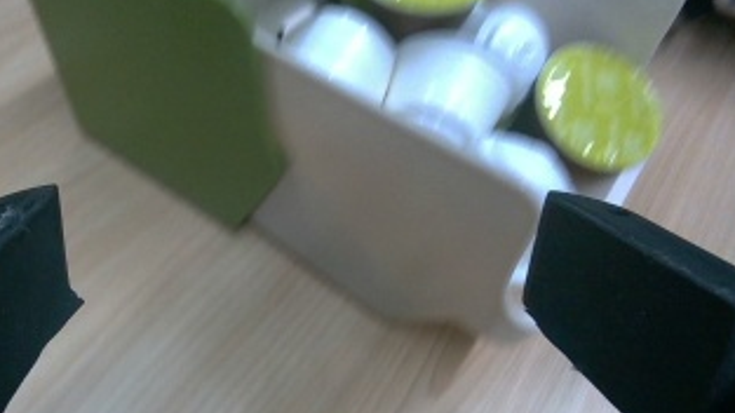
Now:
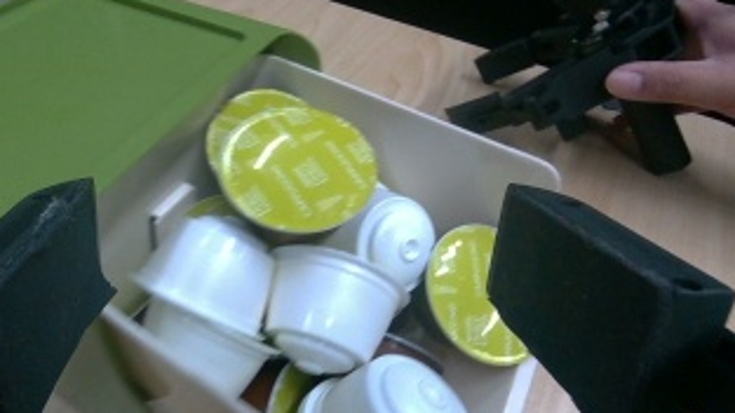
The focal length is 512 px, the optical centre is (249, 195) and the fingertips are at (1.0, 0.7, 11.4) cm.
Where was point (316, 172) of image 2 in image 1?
out of view
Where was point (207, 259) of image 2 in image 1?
[338, 40]
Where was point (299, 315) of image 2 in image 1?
[419, 91]
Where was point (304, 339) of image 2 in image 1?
[422, 112]
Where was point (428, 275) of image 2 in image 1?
[539, 82]
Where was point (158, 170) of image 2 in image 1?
out of view
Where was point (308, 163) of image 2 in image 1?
out of view
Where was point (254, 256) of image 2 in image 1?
[380, 44]
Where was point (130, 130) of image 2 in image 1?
out of view
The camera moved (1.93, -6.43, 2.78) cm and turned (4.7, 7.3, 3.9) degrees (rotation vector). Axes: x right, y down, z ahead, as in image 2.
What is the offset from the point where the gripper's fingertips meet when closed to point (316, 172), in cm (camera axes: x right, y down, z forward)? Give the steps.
Match in image 1: out of view, so can't triangulate
Depth by eye ≈ 17.0 cm
Right of the camera = (x − centre x) × depth / focal length = (316 − 249) × 17.0 / 512 = 2.2 cm
Down from the camera = (y − centre y) × depth / focal length = (172 − 195) × 17.0 / 512 = -0.8 cm
Offset = (right, down, depth) − fingertips = (2.2, -0.8, 17.0) − (1.0, 0.7, 11.4) = (1.2, -1.5, 5.6) cm
Between the fingers? no
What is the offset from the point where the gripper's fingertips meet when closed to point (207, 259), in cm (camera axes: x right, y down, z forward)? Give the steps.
Match in image 1: (338, 40)
Lens distortion: small
Without the rotation = (338, 40) rotated by (-4.7, -7.3, -3.9) degrees = (262, 83)
Disparity in y = 83 − 259 = -176 px
Pixels from centre = 83 − 195 = -112 px
Depth = (focal length × move down − pixels from centre × move ahead) / disparity = (512 × (-6.43) − (-112) × 2.78) / (-176) = (-3292.16 − (-311.36)) / (-176) = -2980.8 / (-176) = 16.9 cm
Right of the camera = (x − centre x) × depth / focal length = (207 − 249) × 16.9 / 512 = -1.4 cm
Down from the camera = (y − centre y) × depth / focal length = (259 − 195) × 16.9 / 512 = 2.1 cm
Offset = (right, down, depth) − fingertips = (-1.4, 2.1, 16.9) − (1.0, 0.7, 11.4) = (-2.4, 1.4, 5.5) cm
Between the fingers? no
